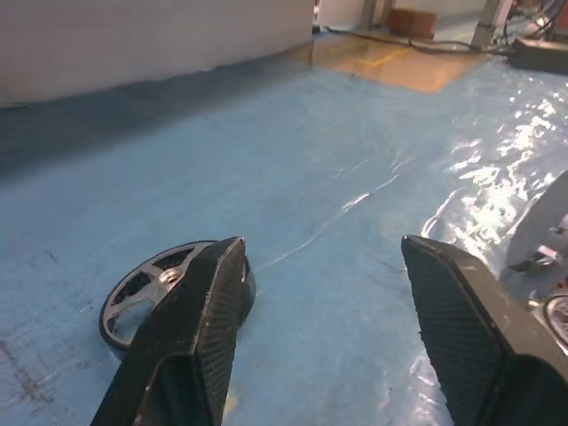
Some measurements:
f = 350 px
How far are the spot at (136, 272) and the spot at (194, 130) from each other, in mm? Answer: 264mm
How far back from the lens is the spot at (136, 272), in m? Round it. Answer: 0.21m
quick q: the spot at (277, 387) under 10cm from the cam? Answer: no
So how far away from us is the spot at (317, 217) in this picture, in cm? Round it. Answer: 30cm
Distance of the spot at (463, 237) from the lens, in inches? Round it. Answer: 11in
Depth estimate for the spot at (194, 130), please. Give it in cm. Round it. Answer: 43cm
